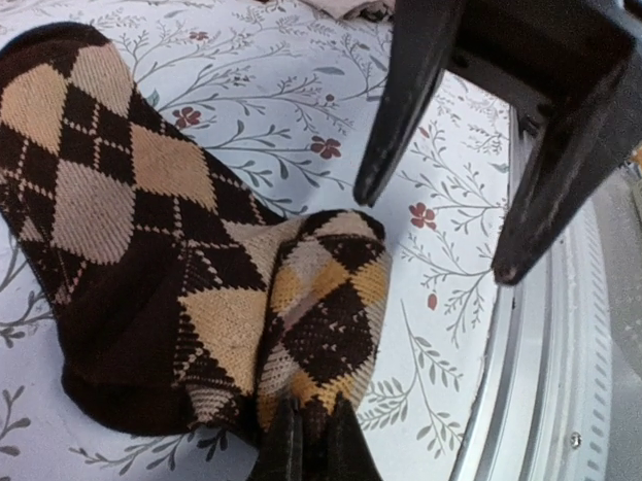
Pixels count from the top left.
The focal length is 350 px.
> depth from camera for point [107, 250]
~10 cm
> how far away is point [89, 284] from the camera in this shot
~9 cm
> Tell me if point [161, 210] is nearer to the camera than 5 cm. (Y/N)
N
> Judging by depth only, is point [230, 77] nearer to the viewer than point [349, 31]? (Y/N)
Y
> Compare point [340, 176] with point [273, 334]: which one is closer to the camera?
Point [273, 334]
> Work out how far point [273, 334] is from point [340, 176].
~10 cm
